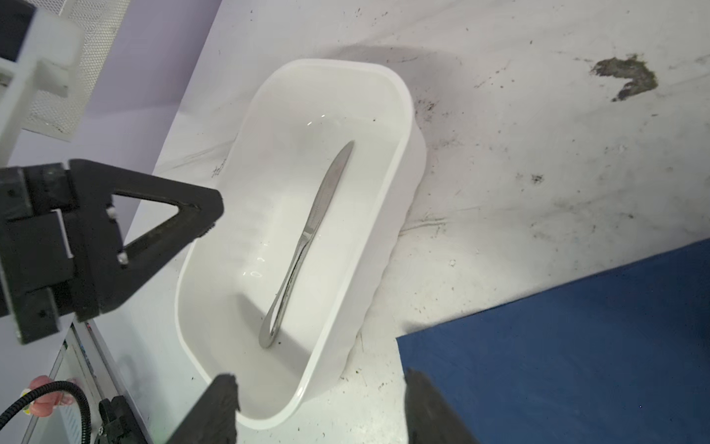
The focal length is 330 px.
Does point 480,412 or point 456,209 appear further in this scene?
point 456,209

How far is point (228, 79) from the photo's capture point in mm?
433

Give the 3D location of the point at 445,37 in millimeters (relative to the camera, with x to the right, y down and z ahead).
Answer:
(74, -145, 279)

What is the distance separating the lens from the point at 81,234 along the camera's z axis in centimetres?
13.4

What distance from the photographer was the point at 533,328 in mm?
209

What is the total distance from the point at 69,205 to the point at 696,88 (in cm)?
32.0

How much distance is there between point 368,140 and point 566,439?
0.727ft

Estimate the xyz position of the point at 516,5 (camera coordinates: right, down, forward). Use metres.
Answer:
(0.119, -0.153, 0.255)

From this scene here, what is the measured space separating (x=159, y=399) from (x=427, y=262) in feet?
1.098

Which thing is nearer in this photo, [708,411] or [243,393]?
[708,411]

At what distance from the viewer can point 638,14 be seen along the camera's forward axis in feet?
0.711

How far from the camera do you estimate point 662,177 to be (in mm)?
197

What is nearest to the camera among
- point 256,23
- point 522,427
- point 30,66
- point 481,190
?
point 30,66

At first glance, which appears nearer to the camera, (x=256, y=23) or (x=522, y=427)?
(x=522, y=427)

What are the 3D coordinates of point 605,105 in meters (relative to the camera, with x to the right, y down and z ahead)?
(0.149, -0.067, 0.216)

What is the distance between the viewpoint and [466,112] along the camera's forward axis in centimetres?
25.7

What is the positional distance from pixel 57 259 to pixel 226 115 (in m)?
0.335

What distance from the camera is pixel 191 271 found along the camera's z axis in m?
0.288

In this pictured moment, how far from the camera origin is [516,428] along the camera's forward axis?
0.203 metres

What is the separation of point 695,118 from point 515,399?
0.171 meters

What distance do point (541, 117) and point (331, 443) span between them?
0.260 m

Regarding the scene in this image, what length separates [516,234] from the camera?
0.225m

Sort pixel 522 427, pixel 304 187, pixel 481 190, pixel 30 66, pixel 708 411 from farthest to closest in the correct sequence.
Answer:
pixel 304 187
pixel 481 190
pixel 522 427
pixel 708 411
pixel 30 66
